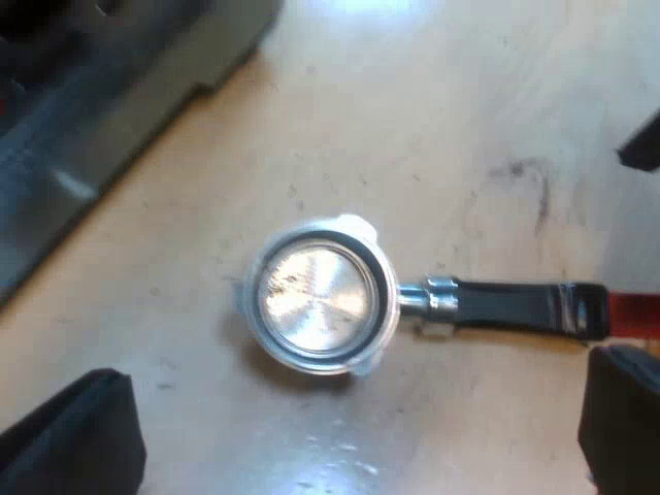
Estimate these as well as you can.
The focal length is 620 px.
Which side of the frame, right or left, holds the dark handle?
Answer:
Right
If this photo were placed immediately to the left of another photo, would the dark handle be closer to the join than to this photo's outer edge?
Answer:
Yes
